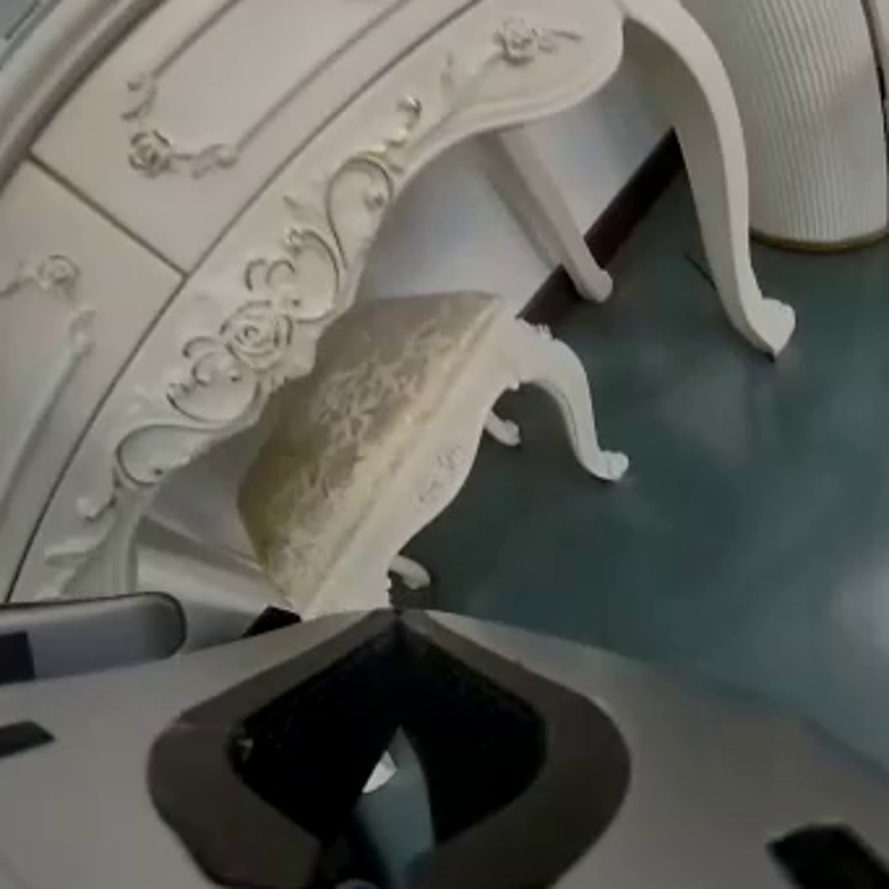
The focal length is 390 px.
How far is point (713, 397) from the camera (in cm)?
51.3
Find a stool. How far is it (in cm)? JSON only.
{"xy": [368, 415], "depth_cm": 35.1}
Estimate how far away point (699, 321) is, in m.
0.583
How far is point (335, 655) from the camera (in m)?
0.082
